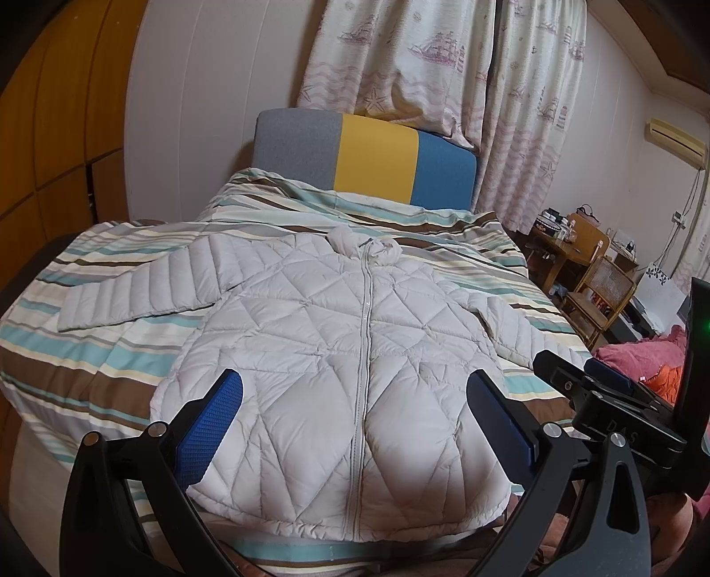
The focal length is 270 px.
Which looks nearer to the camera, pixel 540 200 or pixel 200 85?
pixel 200 85

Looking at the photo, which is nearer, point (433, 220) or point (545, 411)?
point (545, 411)

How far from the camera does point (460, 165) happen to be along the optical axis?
1.227m

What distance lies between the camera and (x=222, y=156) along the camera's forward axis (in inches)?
48.02

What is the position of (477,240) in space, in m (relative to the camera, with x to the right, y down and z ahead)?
(0.559, -0.262, 1.155)

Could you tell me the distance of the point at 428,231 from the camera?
1176 millimetres

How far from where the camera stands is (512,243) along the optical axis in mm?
1110

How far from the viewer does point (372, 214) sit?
1137 mm

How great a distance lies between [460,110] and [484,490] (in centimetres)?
158.3

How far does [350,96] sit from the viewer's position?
3.531 ft

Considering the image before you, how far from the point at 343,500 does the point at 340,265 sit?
16.37 inches

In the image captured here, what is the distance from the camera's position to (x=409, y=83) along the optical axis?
974mm

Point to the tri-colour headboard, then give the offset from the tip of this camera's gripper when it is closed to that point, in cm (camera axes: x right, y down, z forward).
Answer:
(376, 159), offset (9.6, -65.4, 98.5)

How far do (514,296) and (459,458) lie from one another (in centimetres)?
55.9

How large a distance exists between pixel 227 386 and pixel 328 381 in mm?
237

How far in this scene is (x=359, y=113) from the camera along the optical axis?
1.137 m

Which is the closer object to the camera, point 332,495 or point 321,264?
point 332,495

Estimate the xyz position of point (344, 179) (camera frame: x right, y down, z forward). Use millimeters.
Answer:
(-48, -517, 1125)

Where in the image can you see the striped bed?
(88, 354)

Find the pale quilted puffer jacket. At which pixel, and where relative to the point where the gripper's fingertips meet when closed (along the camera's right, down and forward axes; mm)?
[356,363], offset (1, 52, 228)
